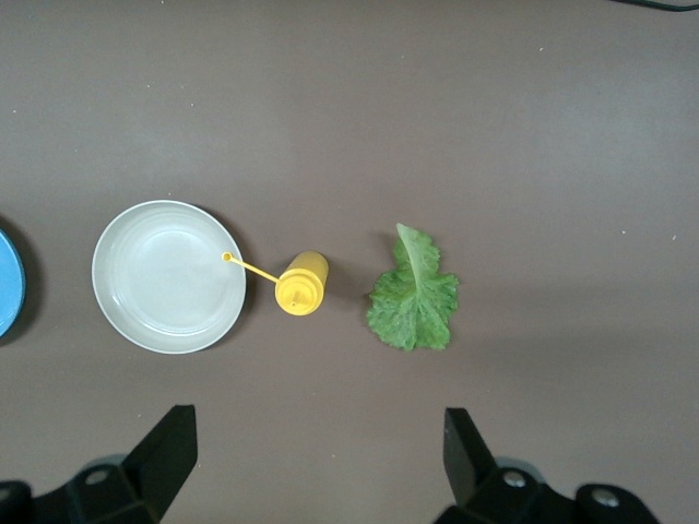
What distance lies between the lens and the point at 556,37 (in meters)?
0.503

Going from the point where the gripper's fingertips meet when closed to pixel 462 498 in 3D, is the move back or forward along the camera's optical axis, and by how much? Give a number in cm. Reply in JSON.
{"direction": "back", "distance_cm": 4.4}

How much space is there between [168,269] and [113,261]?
70 millimetres

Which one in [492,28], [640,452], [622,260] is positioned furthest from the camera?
[640,452]

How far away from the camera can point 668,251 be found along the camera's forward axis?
535 mm

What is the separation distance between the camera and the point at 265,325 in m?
0.564

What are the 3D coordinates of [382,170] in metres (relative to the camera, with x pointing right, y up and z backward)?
(0.038, 0.117, -0.531)

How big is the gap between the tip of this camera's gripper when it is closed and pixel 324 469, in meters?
0.488

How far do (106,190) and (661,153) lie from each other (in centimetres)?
70.3

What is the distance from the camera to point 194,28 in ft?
1.679

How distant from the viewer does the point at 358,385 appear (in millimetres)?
573

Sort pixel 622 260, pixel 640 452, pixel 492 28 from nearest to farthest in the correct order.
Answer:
1. pixel 492 28
2. pixel 622 260
3. pixel 640 452

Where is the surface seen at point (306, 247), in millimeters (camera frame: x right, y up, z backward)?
(-59, 21, -548)

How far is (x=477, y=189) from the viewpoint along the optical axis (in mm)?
531

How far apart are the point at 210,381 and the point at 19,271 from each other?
284 mm

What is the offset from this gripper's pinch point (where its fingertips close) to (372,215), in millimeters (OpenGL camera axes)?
(37, 121, -376)

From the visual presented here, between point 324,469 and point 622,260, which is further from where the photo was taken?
point 324,469

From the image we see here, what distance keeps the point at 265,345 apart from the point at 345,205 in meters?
0.215

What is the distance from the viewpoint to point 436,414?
576 millimetres

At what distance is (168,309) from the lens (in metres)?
0.557

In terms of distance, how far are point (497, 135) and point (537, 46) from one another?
0.114m

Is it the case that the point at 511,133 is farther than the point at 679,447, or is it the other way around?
the point at 679,447

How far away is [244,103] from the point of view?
523 millimetres

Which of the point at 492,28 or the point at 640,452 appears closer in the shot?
the point at 492,28

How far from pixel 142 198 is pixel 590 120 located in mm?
572

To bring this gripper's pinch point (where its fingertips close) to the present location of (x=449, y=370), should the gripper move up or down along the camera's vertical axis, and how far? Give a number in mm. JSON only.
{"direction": "down", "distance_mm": 84}

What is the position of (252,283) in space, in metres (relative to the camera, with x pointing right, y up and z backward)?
(-0.131, -0.026, -0.556)
